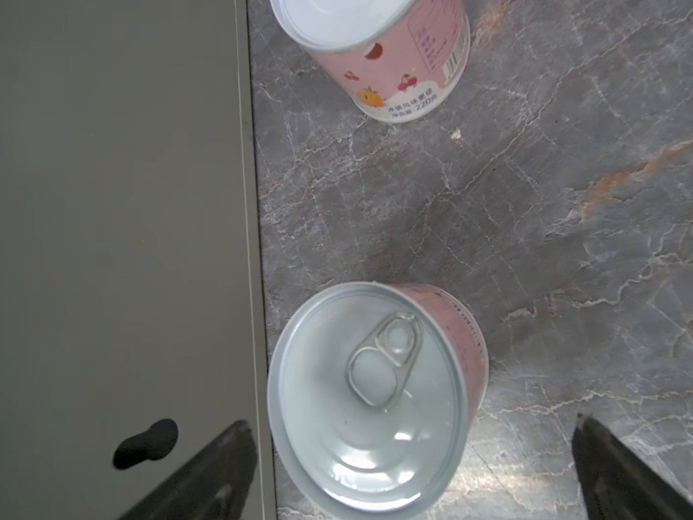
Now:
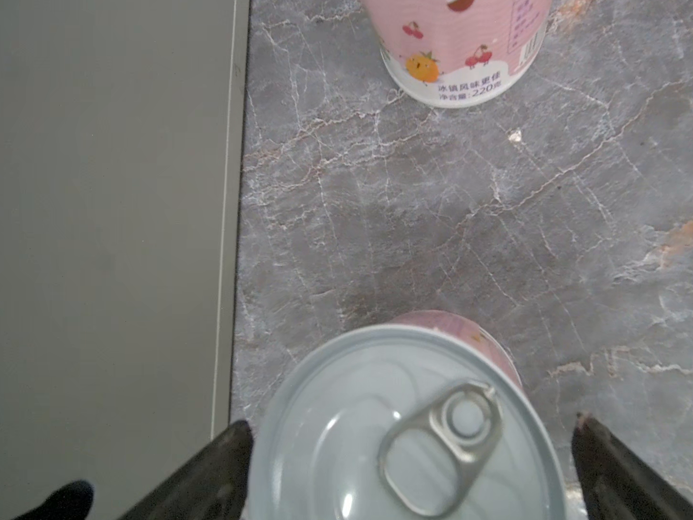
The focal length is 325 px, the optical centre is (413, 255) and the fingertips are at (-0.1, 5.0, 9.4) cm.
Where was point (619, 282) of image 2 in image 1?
[550, 237]
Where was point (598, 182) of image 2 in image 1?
[524, 159]
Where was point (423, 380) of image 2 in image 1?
[369, 318]
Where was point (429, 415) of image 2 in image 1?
[375, 340]
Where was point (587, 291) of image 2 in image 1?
[525, 249]
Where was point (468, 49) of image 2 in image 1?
[396, 80]
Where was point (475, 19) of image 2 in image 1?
[390, 60]
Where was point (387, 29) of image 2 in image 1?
[337, 77]
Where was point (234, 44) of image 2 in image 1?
[241, 104]
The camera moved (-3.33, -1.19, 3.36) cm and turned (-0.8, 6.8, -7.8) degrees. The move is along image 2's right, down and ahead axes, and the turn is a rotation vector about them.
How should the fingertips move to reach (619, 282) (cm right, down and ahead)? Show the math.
Same point in image 1: (550, 237)
Lens distortion: small
With the camera's turn undone = (550, 237) rotated by (0.8, -6.8, 7.8) degrees = (508, 249)
Shift in x = 508 − 619 = -111 px
Pixels from centre = 508 − 413 = 95 px
Depth = (focal length × move right − pixels from centre × move ahead) / shift = (325 × (-3.33) − 95 × 3.36) / (-111) = (-1082.25 − 319.2) / (-111) = -1401.45 / (-111) = 12.6 cm
Right of the camera = (x − centre x) × depth / focal length = (619 − 413) × 12.6 / 325 = 8.0 cm
Down from the camera = (y − centre y) × depth / focal length = (282 − 255) × 12.6 / 325 = 1.0 cm
Offset = (right, down, depth) − fingertips = (8.0, 1.0, 12.6) − (-0.1, 5.0, 9.4) = (8.1, -4.0, 3.2) cm
Would the fingertips close on that exact spot? no
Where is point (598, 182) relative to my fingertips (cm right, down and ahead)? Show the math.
Same point in image 1: (524, 159)
Lens distortion: small
With the camera's turn undone = (524, 159) rotated by (0.8, -6.8, 7.8) degrees = (495, 170)
Shift in x = 495 − 598 = -103 px
Pixels from centre = 495 − 413 = 82 px
Depth = (focal length × move right − pixels from centre × move ahead) / shift = (325 × (-3.33) − 82 × 3.36) / (-103) = (-1082.25 − 275.52) / (-103) = -1357.77 / (-103) = 13.2 cm
Right of the camera ≈ 7.5 cm
Down from the camera ≈ -2.8 cm
Offset = (right, down, depth) − fingertips = (7.5, -2.8, 13.2) − (-0.1, 5.0, 9.4) = (7.6, -7.8, 3.8) cm
Would the fingertips close on that exact spot? no
